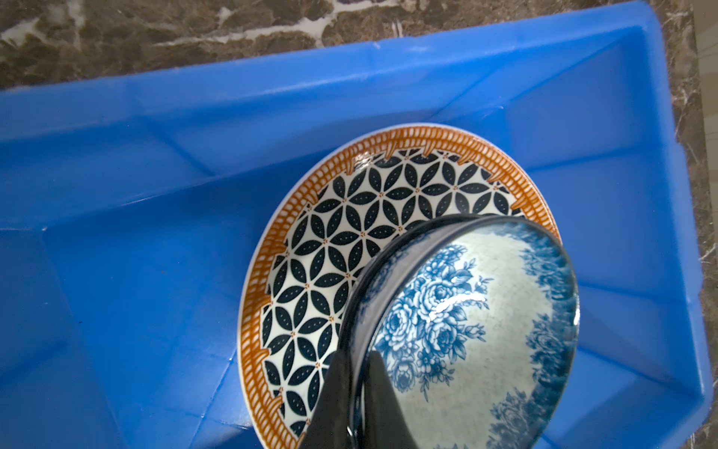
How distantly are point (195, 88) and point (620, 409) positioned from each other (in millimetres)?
290

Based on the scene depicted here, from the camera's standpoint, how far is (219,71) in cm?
7.6

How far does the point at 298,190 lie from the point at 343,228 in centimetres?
4.4

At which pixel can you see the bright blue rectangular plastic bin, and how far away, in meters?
(116, 195), 0.129 meters

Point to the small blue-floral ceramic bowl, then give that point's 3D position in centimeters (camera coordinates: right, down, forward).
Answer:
(466,318), at (6.2, 4.9, 14.1)

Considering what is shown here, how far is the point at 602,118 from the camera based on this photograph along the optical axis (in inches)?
6.52

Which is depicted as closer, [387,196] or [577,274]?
[387,196]

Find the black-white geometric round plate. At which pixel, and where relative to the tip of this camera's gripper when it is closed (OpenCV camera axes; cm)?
[330, 253], offset (-1.5, -3.5, 5.9)

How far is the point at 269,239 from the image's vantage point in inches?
4.57

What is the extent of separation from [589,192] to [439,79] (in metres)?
0.155

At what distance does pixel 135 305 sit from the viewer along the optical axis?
0.484ft

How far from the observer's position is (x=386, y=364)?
0.408ft

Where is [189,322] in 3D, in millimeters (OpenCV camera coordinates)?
(-103, 57, 156)

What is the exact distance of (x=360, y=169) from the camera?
0.138 m

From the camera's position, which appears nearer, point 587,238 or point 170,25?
point 170,25

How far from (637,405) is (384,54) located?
0.260 m

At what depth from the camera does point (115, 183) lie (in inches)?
4.47

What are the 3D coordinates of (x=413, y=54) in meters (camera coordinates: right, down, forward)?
(0.022, -0.060, 0.095)

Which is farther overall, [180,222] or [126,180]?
[180,222]

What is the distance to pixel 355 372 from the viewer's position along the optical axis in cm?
7.9
